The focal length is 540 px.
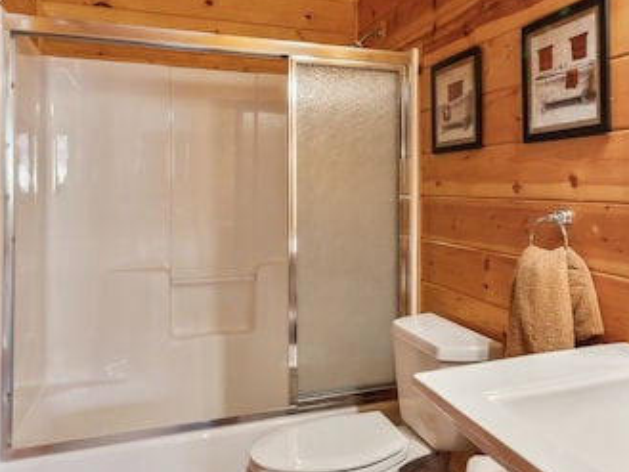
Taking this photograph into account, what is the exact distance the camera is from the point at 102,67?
8.46 feet

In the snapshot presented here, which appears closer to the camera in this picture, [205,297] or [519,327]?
[519,327]

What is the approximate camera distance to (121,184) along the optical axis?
104 inches

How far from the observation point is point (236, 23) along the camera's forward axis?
105 inches

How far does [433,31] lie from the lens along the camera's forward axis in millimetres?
2021

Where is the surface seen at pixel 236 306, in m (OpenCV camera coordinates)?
(-0.36, 0.34, 2.76)

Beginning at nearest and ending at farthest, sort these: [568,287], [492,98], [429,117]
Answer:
[568,287], [492,98], [429,117]

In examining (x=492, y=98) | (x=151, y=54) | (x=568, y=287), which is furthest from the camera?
(x=151, y=54)

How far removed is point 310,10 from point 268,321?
5.21 ft

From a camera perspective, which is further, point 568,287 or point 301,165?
point 301,165

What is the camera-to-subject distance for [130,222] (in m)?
2.67

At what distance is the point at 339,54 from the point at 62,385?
6.06ft

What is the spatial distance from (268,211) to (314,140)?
2.36ft

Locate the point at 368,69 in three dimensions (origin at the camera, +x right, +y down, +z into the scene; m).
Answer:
(0.23, -0.69, 2.17)

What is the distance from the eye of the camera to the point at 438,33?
6.50 feet

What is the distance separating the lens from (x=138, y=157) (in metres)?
2.64

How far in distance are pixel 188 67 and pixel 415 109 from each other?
1.16 meters

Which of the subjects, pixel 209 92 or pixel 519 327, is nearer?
pixel 519 327

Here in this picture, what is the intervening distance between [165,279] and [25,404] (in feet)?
2.37

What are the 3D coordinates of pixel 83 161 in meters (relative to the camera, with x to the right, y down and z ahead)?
(-1.02, -0.35, 2.59)

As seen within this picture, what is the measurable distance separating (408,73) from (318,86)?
38 centimetres

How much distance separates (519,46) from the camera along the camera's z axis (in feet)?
4.95

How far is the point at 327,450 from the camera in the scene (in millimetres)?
1588
